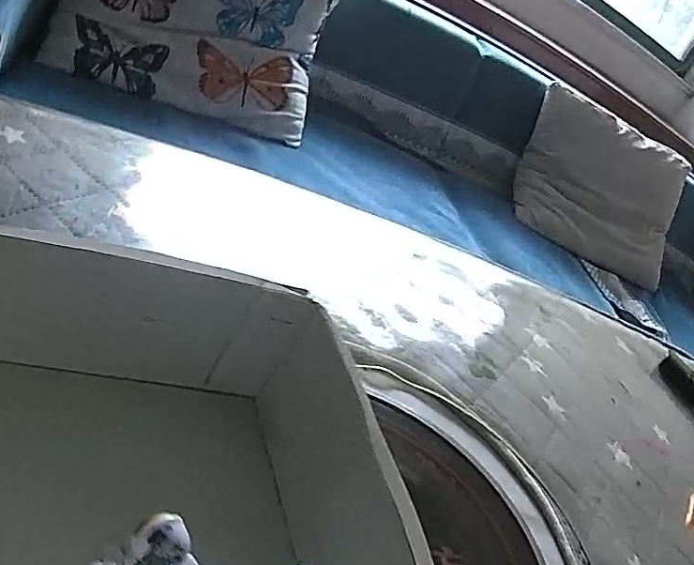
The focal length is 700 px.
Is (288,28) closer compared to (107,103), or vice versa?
(107,103)

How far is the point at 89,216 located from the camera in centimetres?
41.3

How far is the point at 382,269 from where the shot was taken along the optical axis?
1.784 feet

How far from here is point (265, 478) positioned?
309 millimetres

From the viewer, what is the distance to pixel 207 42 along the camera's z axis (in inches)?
57.69

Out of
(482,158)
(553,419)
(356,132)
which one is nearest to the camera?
(553,419)

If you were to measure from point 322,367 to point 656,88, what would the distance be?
304.4 centimetres

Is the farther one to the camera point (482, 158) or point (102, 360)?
point (482, 158)

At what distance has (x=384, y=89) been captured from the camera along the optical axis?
1.893 meters

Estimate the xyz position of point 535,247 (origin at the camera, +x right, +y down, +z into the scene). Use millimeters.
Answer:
(518, -108, 1878)

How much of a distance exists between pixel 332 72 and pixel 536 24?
47.10 inches

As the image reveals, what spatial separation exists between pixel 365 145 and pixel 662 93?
1.816 meters

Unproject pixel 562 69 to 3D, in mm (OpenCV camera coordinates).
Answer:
(778, -773, 2340)

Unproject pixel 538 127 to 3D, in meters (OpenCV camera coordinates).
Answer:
(0.582, -0.478, 2.022)

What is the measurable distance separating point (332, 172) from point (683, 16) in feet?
7.498

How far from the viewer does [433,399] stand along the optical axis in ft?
1.468

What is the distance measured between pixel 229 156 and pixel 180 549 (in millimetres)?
1208

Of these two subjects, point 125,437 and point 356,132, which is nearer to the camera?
point 125,437

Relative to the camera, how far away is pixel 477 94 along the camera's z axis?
6.425ft

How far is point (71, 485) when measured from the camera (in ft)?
0.831

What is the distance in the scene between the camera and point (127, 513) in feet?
0.843

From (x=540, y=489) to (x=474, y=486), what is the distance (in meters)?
0.060

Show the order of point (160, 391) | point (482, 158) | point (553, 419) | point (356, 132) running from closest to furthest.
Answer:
point (160, 391) < point (553, 419) < point (356, 132) < point (482, 158)
